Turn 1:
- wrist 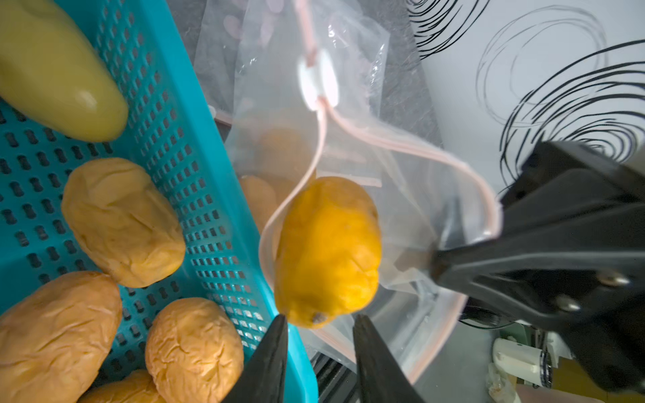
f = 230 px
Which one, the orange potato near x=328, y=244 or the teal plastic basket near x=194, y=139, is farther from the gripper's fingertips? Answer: the teal plastic basket
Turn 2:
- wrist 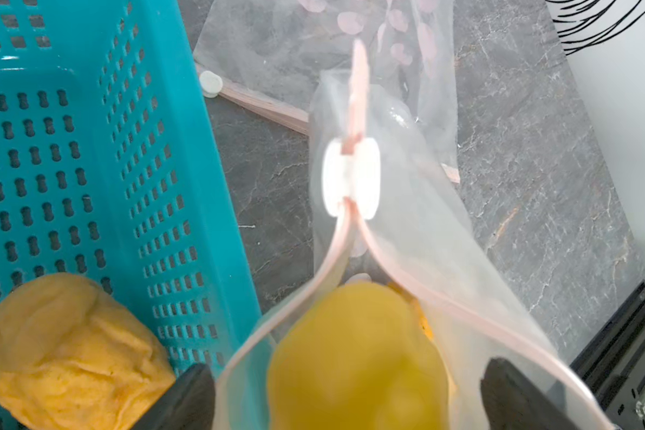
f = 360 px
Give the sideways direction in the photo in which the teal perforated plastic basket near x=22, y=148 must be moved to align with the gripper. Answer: right
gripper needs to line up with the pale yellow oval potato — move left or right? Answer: left
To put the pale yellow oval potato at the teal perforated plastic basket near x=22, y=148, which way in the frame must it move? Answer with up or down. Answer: up
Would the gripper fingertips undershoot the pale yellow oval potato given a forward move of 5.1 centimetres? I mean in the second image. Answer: no
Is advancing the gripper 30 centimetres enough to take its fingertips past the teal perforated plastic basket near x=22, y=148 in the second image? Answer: yes
